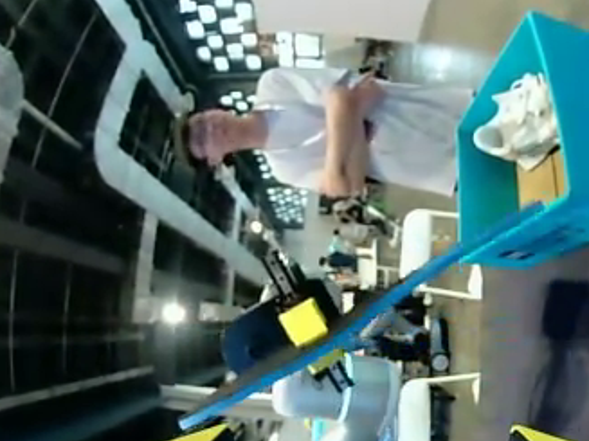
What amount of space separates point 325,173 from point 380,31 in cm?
531.3

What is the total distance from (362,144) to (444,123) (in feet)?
0.89

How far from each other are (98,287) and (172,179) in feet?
7.89

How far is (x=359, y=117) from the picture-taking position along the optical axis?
1145 mm

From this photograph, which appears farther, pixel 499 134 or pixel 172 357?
pixel 172 357

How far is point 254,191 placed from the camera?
25.111 feet

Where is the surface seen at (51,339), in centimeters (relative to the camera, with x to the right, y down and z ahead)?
(-315.5, 125.8, 391.5)

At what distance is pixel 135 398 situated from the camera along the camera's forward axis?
522.0 centimetres

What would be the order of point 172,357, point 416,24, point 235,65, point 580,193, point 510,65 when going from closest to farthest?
point 580,193, point 510,65, point 416,24, point 172,357, point 235,65

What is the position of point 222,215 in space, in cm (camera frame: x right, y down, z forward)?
(-147.7, -14.2, 770.3)

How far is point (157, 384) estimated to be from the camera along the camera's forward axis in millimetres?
5758

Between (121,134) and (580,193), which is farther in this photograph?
(121,134)

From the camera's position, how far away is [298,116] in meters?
1.23

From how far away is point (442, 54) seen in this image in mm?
4138

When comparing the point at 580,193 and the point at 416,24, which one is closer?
the point at 580,193

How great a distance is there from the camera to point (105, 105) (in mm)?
4804

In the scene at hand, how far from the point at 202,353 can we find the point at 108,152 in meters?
4.17

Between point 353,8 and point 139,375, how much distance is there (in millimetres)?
6545

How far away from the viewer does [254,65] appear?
696.1cm

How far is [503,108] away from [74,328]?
17.244 feet

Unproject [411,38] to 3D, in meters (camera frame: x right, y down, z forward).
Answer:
(1.740, -3.104, 5.593)

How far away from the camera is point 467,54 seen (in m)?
3.27

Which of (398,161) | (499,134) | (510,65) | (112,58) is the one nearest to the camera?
(510,65)
